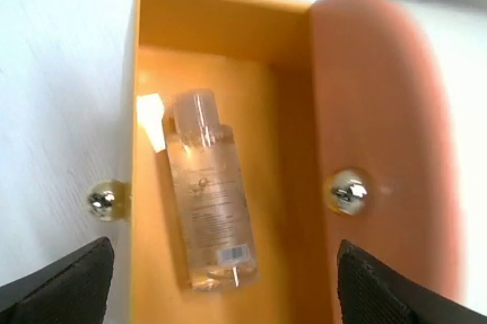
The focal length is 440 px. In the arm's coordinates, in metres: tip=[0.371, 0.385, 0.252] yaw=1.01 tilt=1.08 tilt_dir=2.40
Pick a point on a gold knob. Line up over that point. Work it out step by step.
Gold knob: at (110, 198)
Spot straight below the gripper: (164, 259)
Offset right in the picture ≈ -0.035 m
Offset up in the picture ≈ 0.030 m
Picture right, in the arm's axes = (cos(yaw), sin(yaw)) = (cos(1.01), sin(1.01)) = (0.532, 0.847)
Picture up, in the arm's axes = (-sin(yaw), cos(yaw)) = (-0.847, 0.532)
Move = offset right · picture right + offset up · picture up = -0.035 · (0.532, 0.847) + 0.030 · (-0.847, 0.532) = (-0.044, -0.014) m
New position = tip + move = (0.371, 0.385) + (-0.044, -0.014) = (0.327, 0.371) m
Distance to move = √((-0.044)² + (-0.014)²) = 0.046 m
Lined up before moving (within 0.02 m)? 0.046 ≥ 0.02, so no
